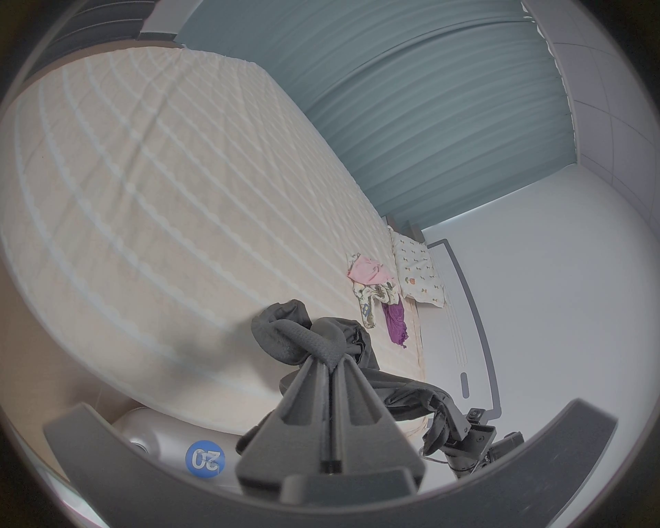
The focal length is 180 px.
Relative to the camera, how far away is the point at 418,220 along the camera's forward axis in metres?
1.822

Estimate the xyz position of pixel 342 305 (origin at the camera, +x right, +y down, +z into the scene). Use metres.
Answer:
(0.043, 0.130, 0.545)

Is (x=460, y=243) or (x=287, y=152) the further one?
(x=460, y=243)

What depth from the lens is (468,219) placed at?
58.37 inches

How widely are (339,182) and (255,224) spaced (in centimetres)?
72.5

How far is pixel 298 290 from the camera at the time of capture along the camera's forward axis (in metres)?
0.418

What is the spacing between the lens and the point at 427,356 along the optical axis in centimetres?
101.2

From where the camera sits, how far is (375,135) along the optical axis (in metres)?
1.272

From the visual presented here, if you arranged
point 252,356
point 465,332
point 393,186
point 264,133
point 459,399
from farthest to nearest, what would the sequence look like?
point 393,186 > point 465,332 > point 459,399 > point 264,133 > point 252,356

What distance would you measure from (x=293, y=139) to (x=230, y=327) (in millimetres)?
781

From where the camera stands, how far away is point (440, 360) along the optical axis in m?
0.941

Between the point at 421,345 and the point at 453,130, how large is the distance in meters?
1.736

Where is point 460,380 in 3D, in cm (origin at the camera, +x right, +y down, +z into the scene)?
(76.9, 68.2, 78.2)

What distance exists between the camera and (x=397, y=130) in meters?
1.204

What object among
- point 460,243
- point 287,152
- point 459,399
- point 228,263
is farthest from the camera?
point 460,243

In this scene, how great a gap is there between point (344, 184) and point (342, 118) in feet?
2.435

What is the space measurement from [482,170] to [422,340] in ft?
5.414

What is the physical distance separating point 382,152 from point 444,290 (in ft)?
4.134

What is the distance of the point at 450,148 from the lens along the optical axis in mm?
1201

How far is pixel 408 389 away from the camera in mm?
174

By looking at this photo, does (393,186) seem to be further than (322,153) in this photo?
Yes

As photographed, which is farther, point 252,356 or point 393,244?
point 393,244

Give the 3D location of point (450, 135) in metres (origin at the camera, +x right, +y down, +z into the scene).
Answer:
(1.032, -1.092, 1.119)
